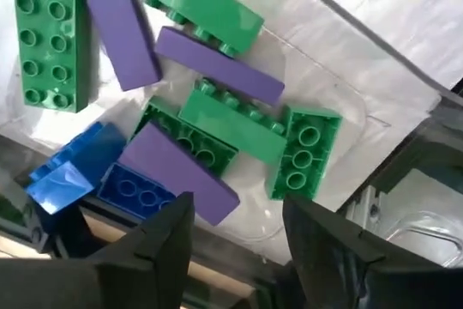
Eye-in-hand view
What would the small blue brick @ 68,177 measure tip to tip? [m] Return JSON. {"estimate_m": 0.07}
